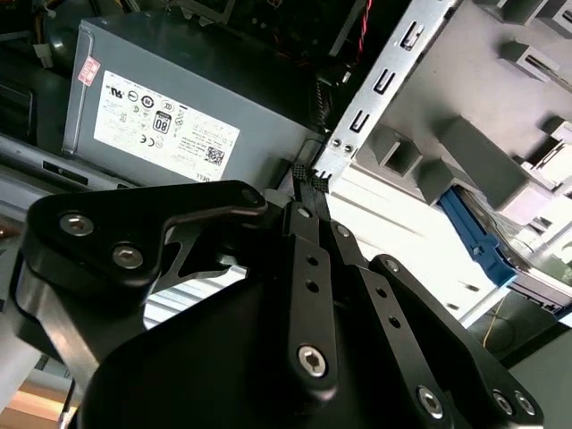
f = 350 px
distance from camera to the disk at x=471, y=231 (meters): 0.293
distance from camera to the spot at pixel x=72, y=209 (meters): 0.075
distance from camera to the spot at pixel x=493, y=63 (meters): 0.314
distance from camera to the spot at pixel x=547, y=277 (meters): 0.259
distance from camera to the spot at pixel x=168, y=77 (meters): 0.187
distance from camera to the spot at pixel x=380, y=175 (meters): 0.379
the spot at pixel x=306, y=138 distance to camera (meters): 0.201
